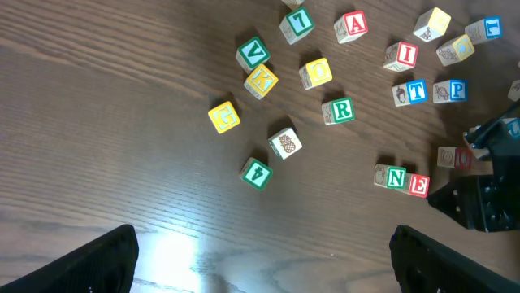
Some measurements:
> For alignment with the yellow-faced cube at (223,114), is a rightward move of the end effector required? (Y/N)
N
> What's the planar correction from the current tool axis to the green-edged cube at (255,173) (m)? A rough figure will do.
The in-plane displacement from the gripper axis to the green-edged cube at (255,173) amounts to 0.01 m to the left and 0.10 m down.
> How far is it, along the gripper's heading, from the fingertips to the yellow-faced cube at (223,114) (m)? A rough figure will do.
To be level with the yellow-faced cube at (223,114), the gripper must still advance 0.23 m.
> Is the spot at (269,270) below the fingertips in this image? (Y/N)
Y.
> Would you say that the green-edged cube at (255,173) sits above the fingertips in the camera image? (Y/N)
Y.
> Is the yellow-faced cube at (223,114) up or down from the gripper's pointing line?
To aim directly at the yellow-faced cube at (223,114), the end effector must shift, in its own frame, down.
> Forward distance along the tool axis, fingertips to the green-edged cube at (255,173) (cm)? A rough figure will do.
The along-axis distance from the fingertips to the green-edged cube at (255,173) works out to 21 cm.
